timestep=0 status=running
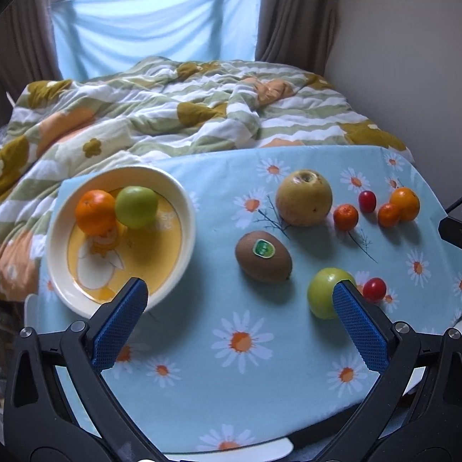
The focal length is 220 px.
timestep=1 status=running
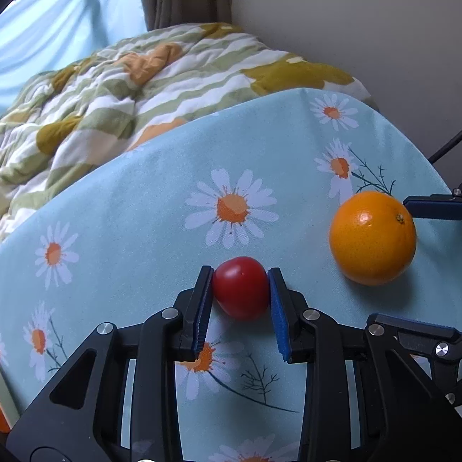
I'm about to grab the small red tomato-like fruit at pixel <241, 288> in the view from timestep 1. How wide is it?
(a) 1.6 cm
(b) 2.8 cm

(b) 2.8 cm

